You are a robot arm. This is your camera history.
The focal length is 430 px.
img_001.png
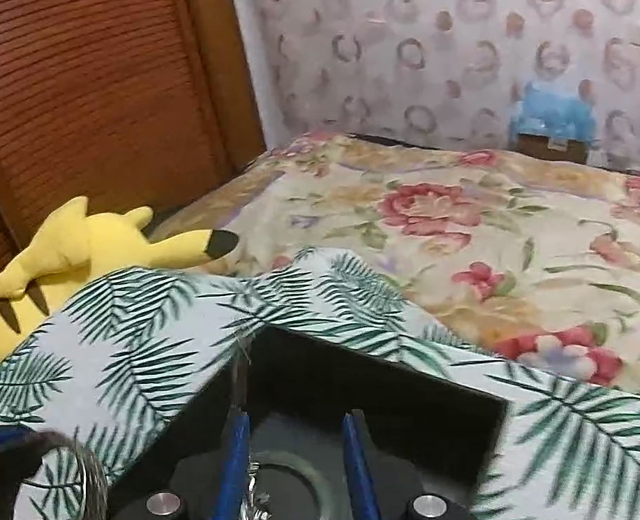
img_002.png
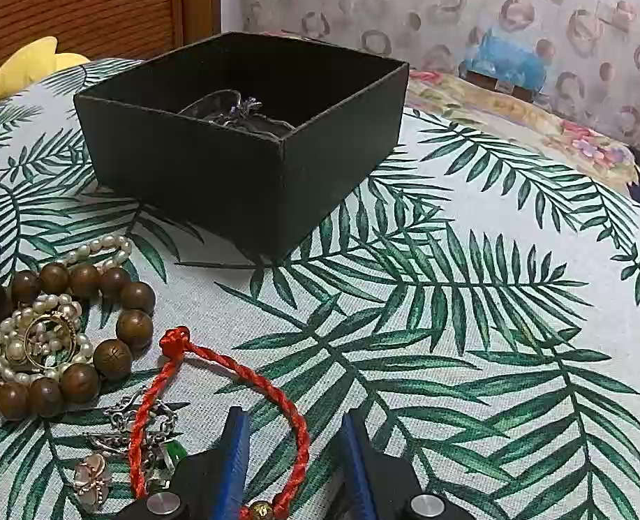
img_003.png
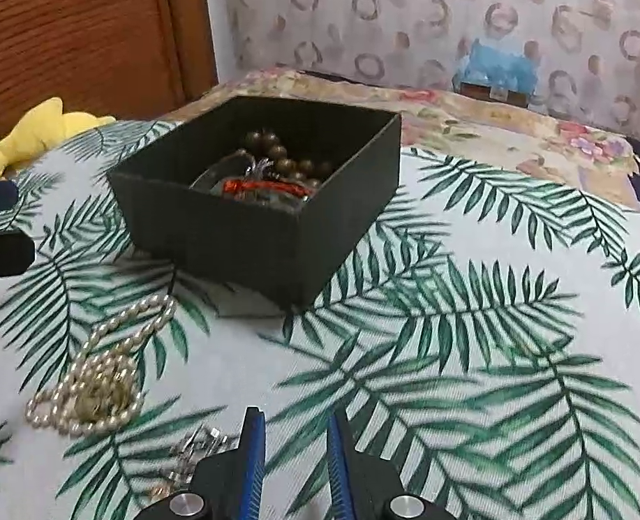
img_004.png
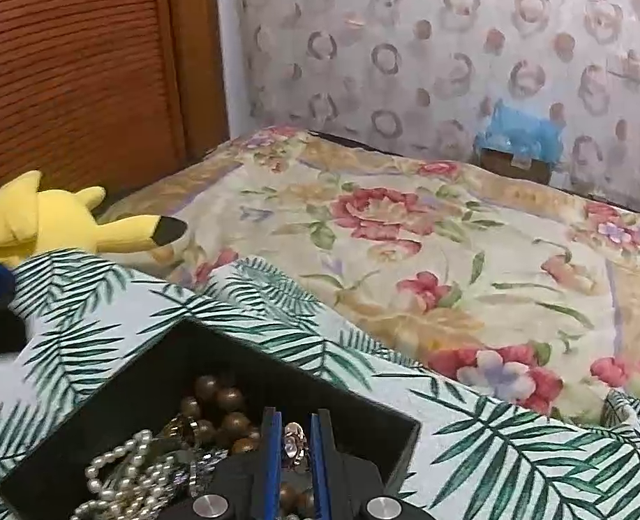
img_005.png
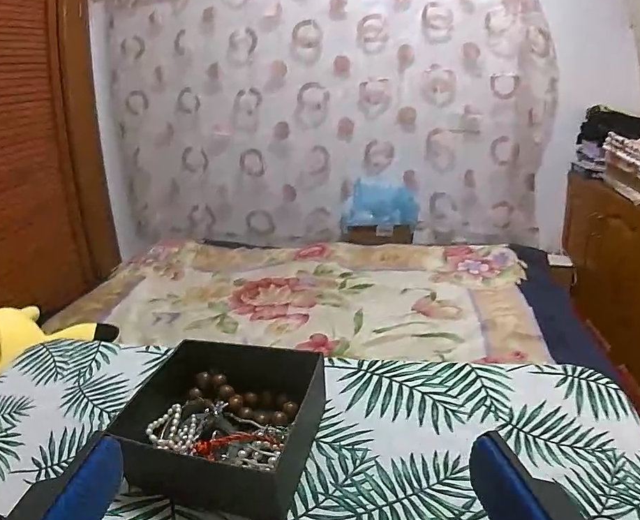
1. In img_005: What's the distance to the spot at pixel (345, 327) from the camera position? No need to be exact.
About 104 cm.
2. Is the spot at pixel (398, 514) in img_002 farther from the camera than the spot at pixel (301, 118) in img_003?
Nope.
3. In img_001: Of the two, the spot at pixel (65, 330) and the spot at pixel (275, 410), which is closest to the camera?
The spot at pixel (275, 410).
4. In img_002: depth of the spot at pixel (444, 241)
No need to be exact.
About 19 cm.
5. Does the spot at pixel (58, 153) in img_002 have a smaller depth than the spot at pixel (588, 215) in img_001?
Yep.
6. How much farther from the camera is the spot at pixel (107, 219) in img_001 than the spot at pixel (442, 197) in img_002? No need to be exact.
47 cm.
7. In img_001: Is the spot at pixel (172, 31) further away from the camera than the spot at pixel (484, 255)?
Yep.
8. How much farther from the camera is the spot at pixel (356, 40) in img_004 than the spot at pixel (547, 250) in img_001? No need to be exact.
100 cm.
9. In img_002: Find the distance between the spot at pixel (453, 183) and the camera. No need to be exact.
About 23 cm.
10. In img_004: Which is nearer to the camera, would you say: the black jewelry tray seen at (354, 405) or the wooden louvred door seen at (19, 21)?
The black jewelry tray.
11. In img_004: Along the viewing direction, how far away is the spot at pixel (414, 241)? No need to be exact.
About 92 cm.
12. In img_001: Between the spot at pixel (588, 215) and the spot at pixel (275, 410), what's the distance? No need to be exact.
About 97 cm.
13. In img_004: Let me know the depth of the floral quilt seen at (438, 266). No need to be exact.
About 84 cm.
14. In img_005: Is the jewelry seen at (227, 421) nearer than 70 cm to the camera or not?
Yep.
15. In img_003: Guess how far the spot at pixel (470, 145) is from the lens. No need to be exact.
About 103 cm.
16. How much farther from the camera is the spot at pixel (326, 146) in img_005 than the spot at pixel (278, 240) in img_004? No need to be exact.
117 cm.
